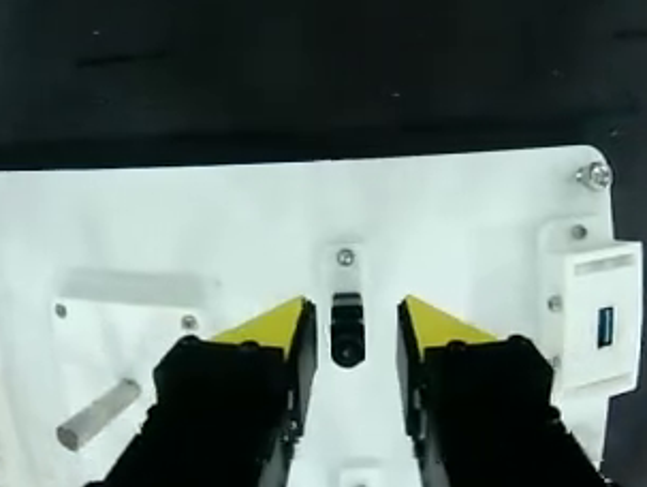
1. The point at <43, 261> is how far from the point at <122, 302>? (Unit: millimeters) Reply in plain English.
Roughly 38 mm in a straight line.
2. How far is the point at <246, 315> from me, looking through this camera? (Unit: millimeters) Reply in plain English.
Maybe 140 mm.
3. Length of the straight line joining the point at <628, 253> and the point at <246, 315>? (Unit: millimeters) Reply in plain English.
Approximately 117 mm.
